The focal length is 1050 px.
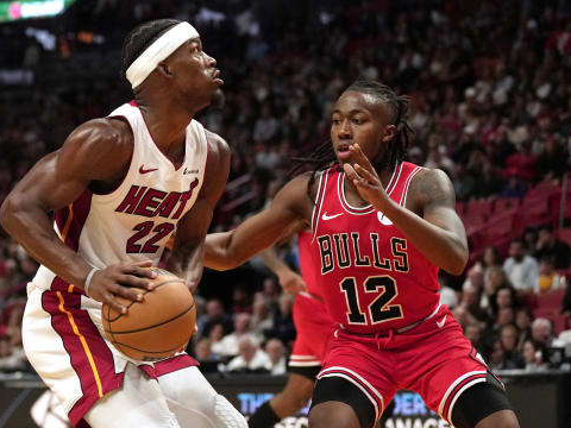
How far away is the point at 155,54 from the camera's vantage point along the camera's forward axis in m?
4.13

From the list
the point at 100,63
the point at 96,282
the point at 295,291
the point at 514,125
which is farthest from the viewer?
the point at 100,63

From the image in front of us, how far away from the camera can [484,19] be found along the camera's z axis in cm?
1704

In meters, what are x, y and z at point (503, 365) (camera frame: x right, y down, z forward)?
(1.91, 1.33, 9.24)

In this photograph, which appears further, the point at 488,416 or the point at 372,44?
the point at 372,44

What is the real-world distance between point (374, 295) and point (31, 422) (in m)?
5.92

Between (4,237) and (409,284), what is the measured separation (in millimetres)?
15198

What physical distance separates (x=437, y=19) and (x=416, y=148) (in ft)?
14.0

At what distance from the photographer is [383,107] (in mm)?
4787

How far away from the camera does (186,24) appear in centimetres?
423

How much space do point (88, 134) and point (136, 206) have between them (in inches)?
13.7

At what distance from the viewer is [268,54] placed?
70.2 ft

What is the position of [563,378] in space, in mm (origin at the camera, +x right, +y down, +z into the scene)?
(2116, 1256, 8053)

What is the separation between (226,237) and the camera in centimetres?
505

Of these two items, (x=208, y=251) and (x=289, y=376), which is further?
(x=289, y=376)

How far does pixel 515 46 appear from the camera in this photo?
50.9 ft

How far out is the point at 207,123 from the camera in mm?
19272

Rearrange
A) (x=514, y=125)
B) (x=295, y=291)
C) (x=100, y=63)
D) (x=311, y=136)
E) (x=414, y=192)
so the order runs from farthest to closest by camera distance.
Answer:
(x=100, y=63), (x=311, y=136), (x=514, y=125), (x=295, y=291), (x=414, y=192)

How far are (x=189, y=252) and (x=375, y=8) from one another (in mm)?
16180

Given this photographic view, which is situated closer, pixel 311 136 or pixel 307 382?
pixel 307 382

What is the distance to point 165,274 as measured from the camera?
3.88 metres

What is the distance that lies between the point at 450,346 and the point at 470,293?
6.27 m

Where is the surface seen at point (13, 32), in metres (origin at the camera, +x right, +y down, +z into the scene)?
(-7.29, -4.87, 28.04)
